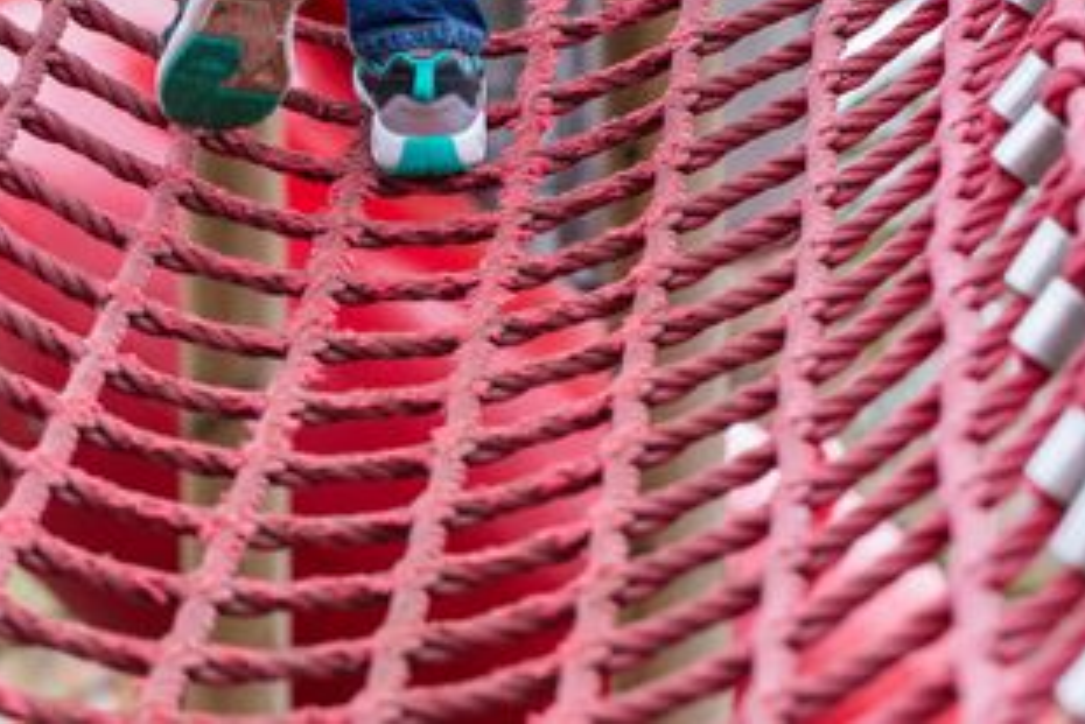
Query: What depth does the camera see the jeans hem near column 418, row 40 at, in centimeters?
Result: 309.0 centimeters
